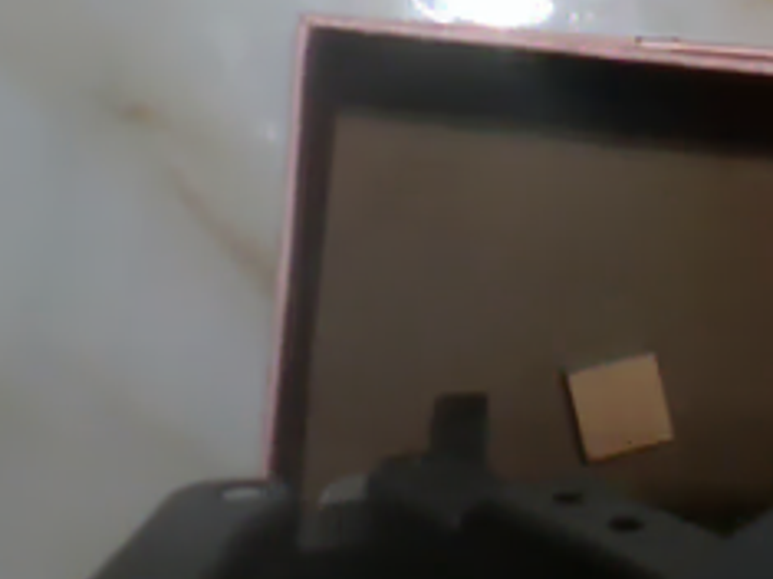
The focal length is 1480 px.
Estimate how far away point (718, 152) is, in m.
0.357
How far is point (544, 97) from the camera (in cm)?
35.7
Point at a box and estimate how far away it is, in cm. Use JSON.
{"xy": [748, 215], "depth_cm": 35.7}
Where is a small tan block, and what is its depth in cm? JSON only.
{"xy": [616, 389], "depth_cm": 34.8}
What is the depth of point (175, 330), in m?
0.356
